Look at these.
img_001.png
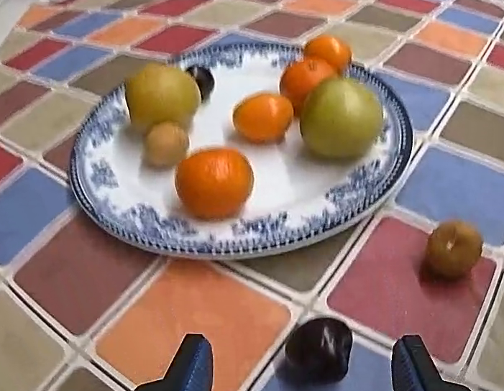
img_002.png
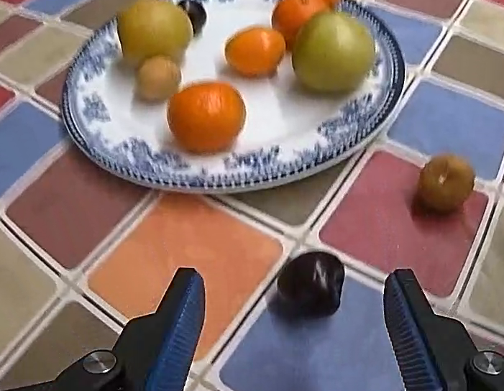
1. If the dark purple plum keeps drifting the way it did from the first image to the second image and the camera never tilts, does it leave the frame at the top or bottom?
top
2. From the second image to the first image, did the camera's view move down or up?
up
